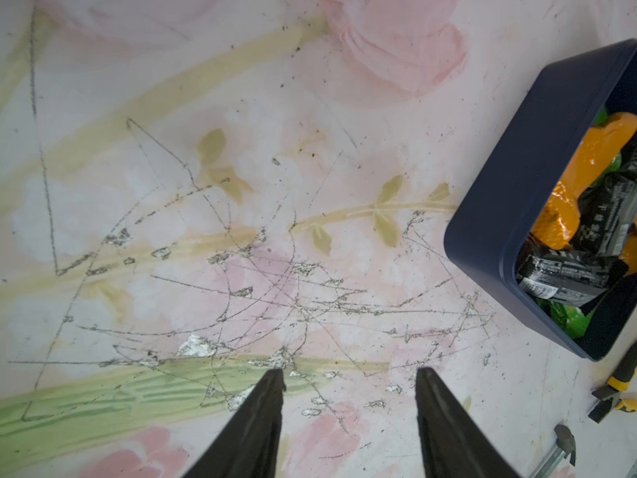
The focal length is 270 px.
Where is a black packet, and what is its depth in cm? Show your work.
Location: (568, 276)
Endpoints: (563, 303), (576, 250)
Size in pixels = √((576 − 563)² + (303 − 250)²) = 55 px
Physical size ≈ 4.1 cm
Distance from the camera = focal length × physical size ÷ size in pixels = 270 × 4.1 ÷ 55 = 20.1 cm
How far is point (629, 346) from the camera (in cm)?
40.5
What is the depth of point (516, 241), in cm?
16.8
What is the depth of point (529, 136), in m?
0.197
